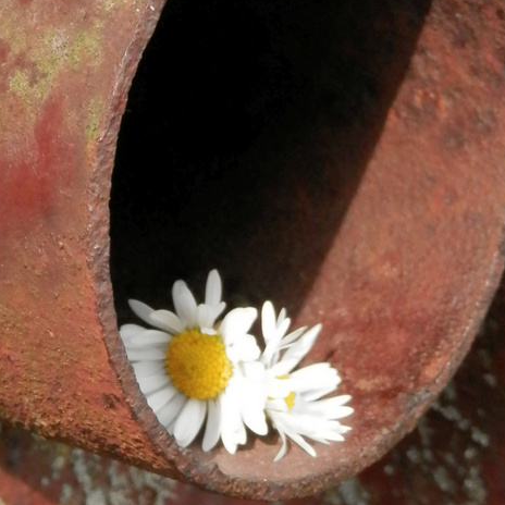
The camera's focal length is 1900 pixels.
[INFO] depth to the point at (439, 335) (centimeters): 25.2
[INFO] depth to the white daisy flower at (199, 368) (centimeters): 26.0
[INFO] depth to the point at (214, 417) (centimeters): 25.6
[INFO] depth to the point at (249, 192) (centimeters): 29.5
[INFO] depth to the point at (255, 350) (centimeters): 26.4
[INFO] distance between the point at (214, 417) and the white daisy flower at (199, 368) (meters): 0.008
